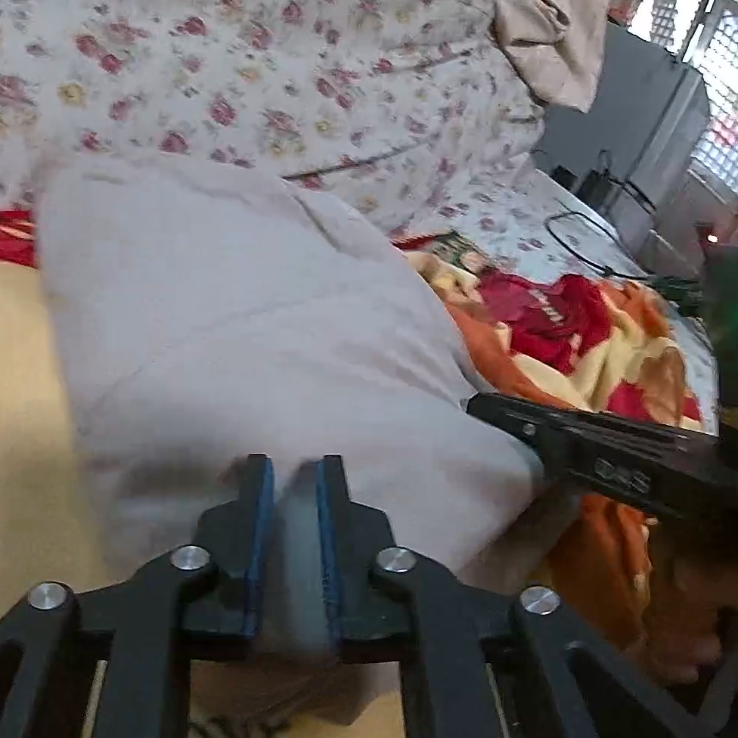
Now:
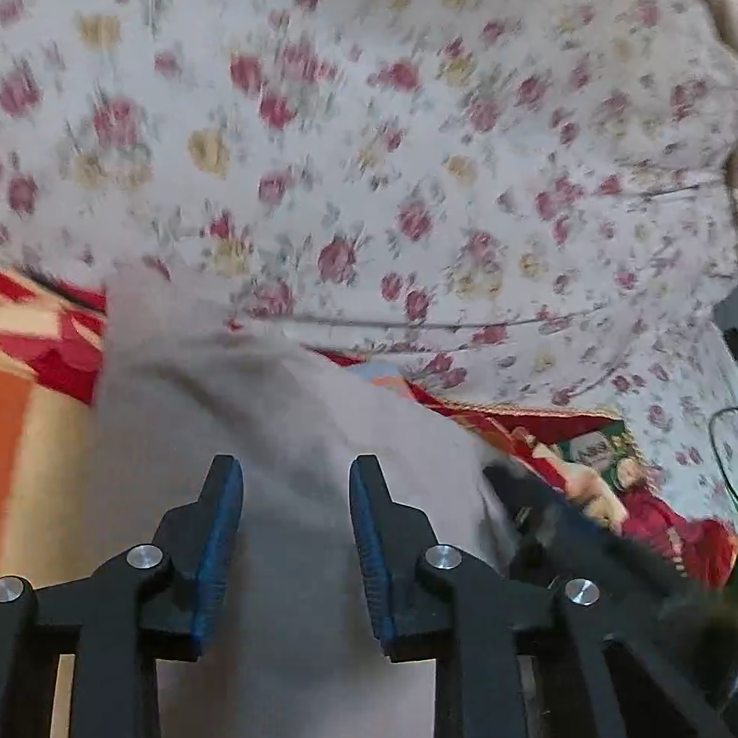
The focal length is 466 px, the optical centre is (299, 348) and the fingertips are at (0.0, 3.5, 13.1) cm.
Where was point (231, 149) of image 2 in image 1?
[87, 92]
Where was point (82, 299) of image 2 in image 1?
[2, 216]
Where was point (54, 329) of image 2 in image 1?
out of view
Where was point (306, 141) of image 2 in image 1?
[135, 77]
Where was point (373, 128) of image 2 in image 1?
[180, 61]
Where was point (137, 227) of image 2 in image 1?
[34, 154]
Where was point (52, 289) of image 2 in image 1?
out of view
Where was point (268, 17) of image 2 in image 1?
[94, 8]
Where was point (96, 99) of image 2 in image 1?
out of view
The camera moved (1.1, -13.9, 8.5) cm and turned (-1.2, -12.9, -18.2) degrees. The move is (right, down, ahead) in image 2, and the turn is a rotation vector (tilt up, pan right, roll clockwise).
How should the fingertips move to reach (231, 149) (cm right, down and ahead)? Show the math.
In image 1: (87, 92)
Lens distortion: too large to triangulate
Depth ≈ 24.9 cm
Right of the camera ≈ -3.9 cm
Down from the camera ≈ -11.5 cm
From the fingertips = (right, down, depth) - fingertips = (-3.9, -11.5, 24.9) - (0.0, 3.5, 13.1) = (-3.9, -15.0, 11.8) cm
Between the fingers? no
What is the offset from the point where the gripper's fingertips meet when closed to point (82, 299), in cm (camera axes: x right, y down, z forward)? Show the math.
In image 1: (2, 216)
Lens distortion: too large to triangulate
Depth ≈ 25.6 cm
Right of the camera ≈ -13.0 cm
Down from the camera ≈ -3.0 cm
From the fingertips = (right, down, depth) - fingertips = (-13.0, -3.0, 25.6) - (0.0, 3.5, 13.1) = (-13.0, -6.5, 12.5) cm
Between the fingers? no
